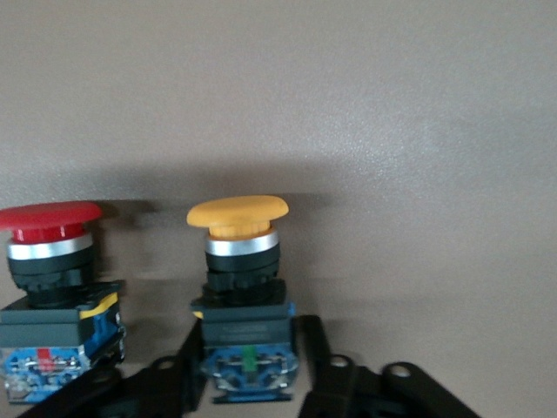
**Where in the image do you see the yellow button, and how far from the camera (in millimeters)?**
(237,219), 124 millimetres

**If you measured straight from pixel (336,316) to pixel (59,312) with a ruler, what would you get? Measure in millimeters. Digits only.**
115

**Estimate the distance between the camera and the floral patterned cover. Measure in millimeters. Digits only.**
floral patterned cover not visible

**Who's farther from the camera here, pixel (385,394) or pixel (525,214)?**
pixel (525,214)

